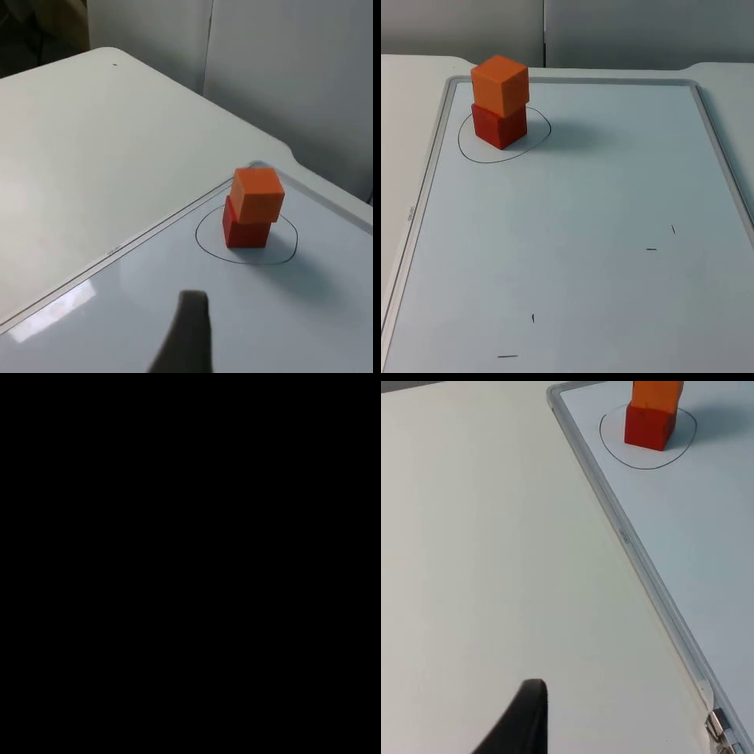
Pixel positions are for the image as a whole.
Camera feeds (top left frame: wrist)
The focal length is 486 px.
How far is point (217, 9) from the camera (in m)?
0.880
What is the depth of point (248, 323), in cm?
54.8
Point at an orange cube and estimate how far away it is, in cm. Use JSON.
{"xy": [258, 195], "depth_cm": 56.6}
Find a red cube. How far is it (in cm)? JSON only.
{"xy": [244, 231], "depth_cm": 61.1}
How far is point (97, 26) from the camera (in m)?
1.196
